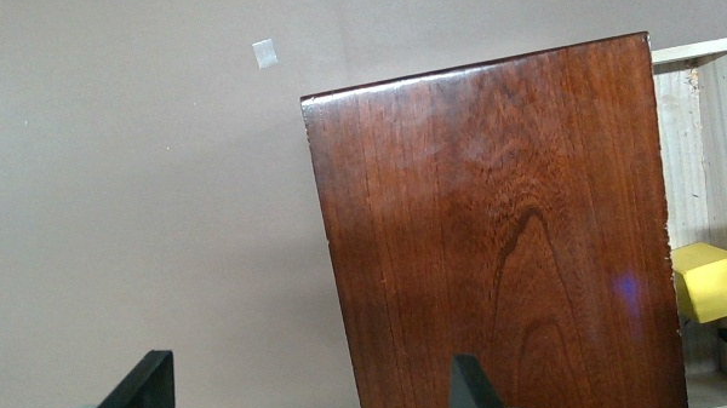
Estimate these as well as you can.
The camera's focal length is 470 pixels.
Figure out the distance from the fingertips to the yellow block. 0.405 m.
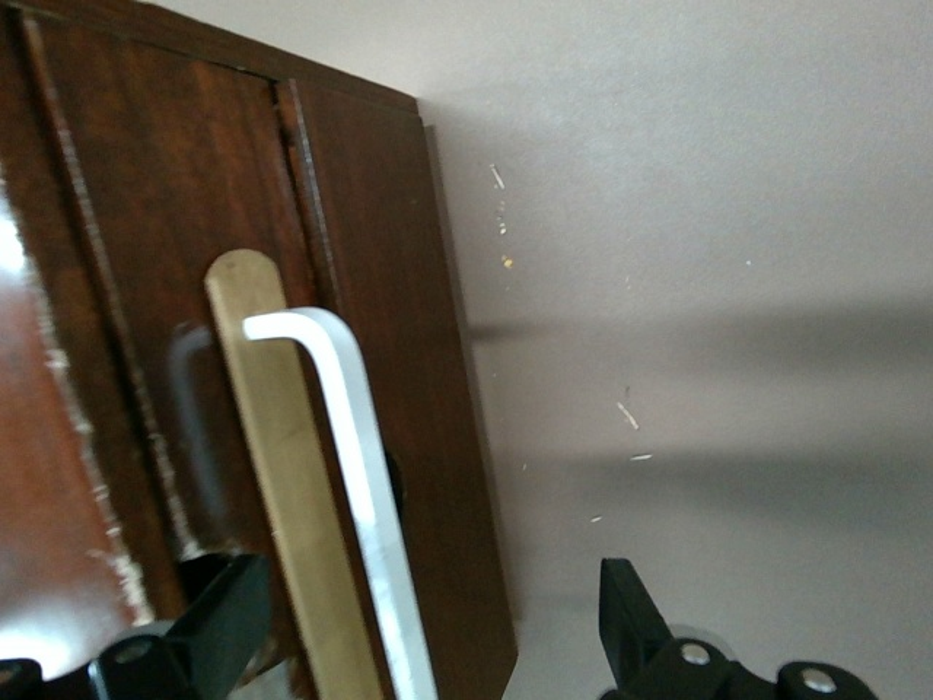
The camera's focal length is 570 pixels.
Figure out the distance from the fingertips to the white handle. 0.078 m.
